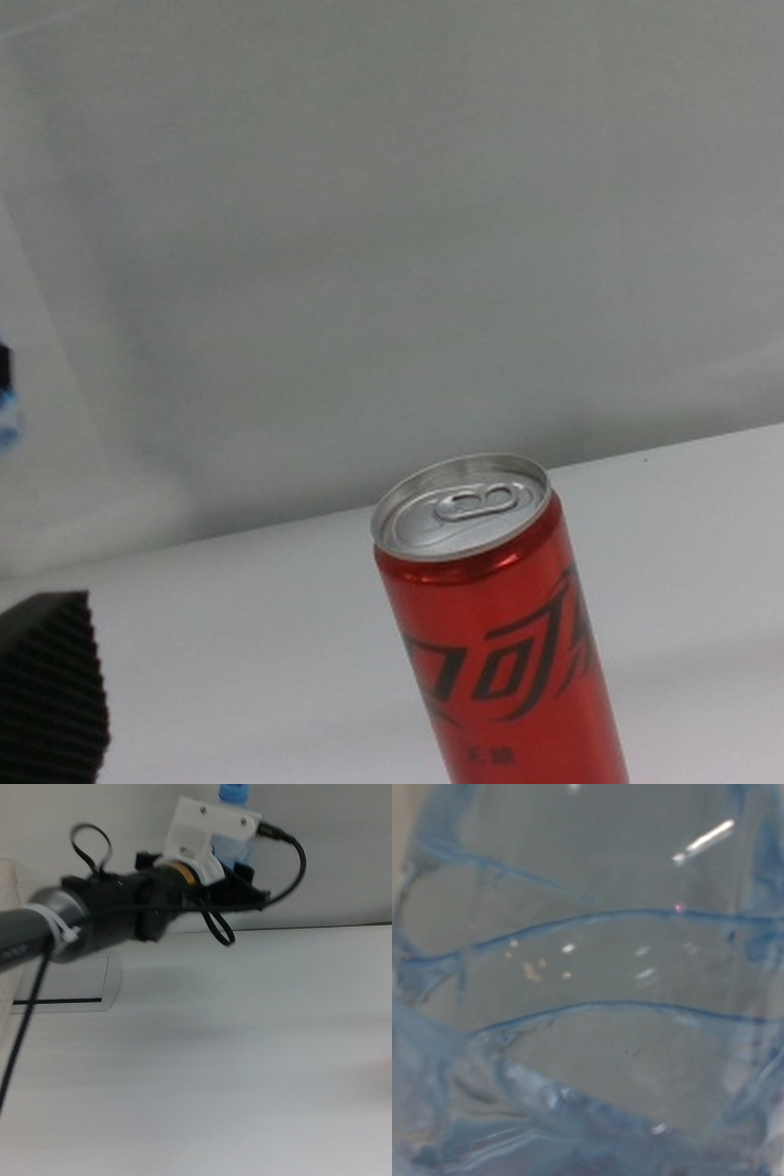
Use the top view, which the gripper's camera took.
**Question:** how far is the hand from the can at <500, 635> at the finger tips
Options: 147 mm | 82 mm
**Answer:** 147 mm

